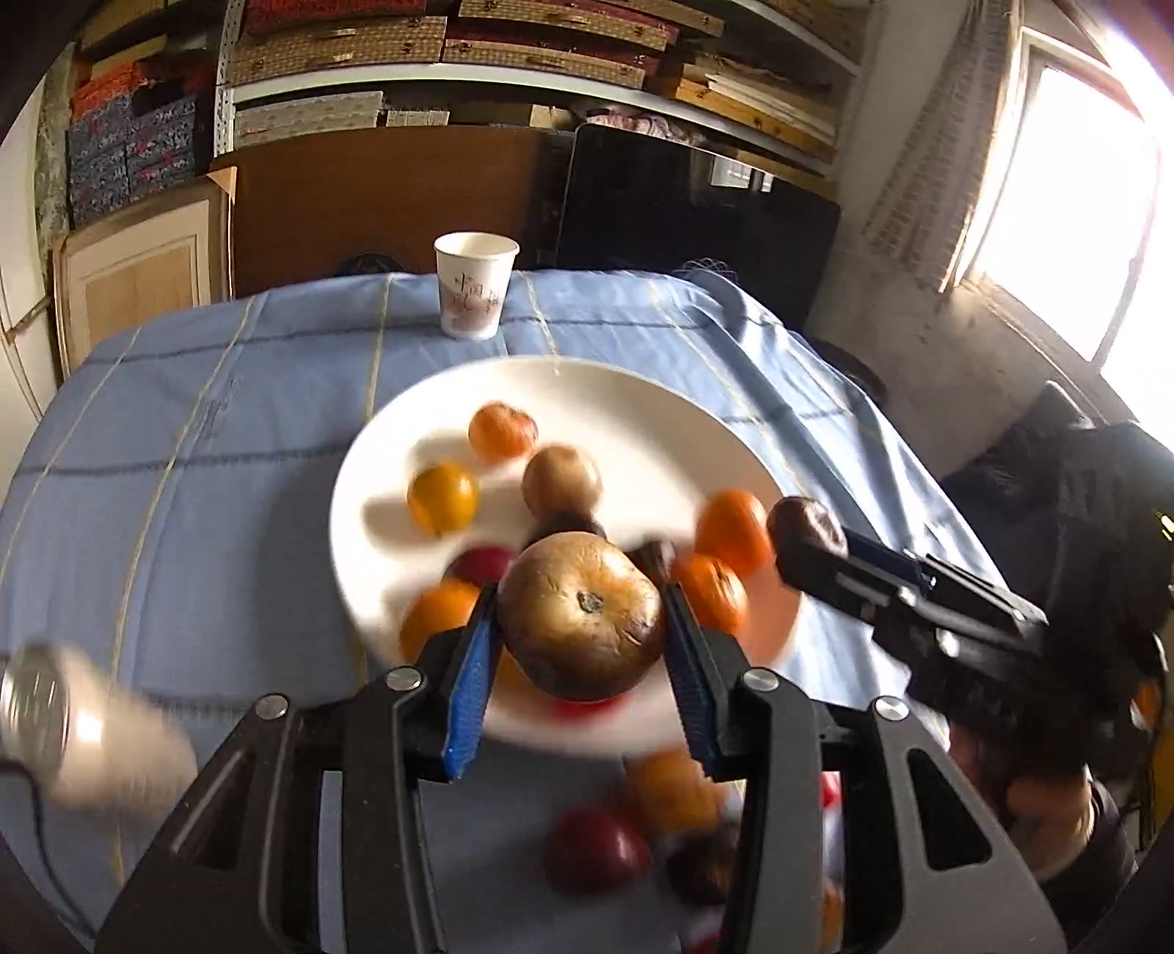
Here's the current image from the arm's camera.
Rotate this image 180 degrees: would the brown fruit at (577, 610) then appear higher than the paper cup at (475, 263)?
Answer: yes
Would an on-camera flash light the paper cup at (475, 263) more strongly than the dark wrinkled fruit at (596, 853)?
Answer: no
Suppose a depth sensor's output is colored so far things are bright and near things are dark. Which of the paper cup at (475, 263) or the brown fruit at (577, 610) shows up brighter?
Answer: the paper cup
